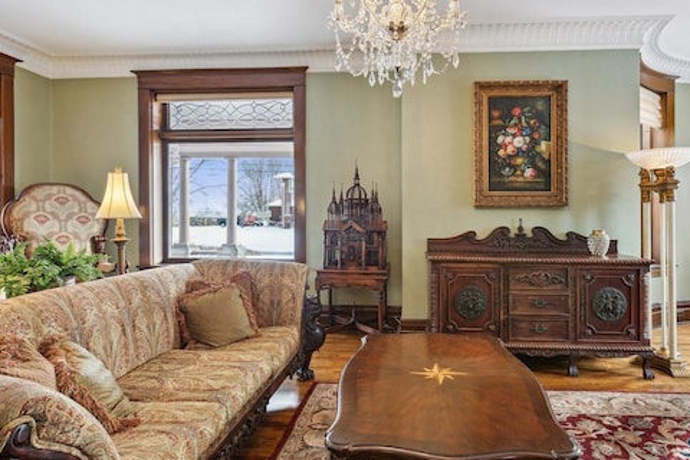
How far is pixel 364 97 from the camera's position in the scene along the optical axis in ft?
15.5

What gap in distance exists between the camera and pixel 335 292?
4812 mm

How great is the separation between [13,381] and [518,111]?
395cm

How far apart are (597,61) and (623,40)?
0.26m

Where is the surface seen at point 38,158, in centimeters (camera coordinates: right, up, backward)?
(-316, 73, -512)

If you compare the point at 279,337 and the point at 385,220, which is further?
the point at 385,220

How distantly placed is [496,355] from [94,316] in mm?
1884

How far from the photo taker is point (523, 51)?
13.2 ft

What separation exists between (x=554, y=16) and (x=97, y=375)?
4049mm

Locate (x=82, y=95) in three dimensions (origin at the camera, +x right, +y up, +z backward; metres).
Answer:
(-2.76, 1.42, -5.22)

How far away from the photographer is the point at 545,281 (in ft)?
11.3

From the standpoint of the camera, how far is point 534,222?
13.1 feet

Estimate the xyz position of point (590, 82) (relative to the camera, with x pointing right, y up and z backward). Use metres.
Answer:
(2.19, 1.31, -3.92)

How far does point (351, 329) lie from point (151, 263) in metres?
2.25

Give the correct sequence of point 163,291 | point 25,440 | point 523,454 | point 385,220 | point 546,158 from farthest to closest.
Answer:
point 385,220, point 546,158, point 163,291, point 523,454, point 25,440

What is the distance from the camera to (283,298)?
129 inches

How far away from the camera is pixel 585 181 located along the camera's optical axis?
391 cm

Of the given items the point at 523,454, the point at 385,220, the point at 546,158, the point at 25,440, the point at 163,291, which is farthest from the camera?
the point at 385,220

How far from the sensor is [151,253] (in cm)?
509

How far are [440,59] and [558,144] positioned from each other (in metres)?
1.32

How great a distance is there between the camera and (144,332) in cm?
253

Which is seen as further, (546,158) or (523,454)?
(546,158)

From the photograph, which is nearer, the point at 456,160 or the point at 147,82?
the point at 456,160
